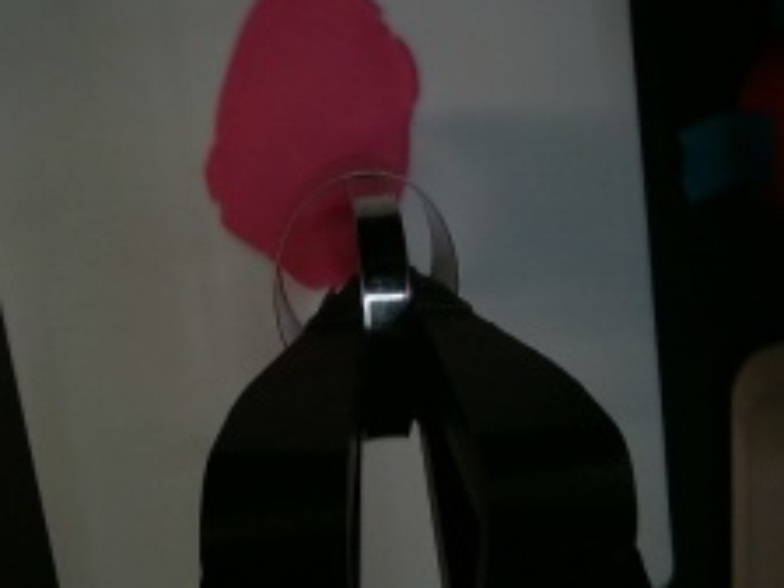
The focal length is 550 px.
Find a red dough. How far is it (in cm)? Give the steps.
Location: (320, 106)
Endpoints: (219, 100), (409, 163)
Apparent size = sqrt((409 - 219)^2 + (163 - 100)^2) = 200 px
Real size ≈ 7.9 cm
Distance = focal length * real size / apparent size = 550 * 7.9 / 200 = 21.7 cm
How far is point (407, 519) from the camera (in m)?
0.24
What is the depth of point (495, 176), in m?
0.23
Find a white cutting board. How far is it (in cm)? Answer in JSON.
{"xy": [117, 316], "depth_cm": 22.4}
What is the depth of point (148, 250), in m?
0.22
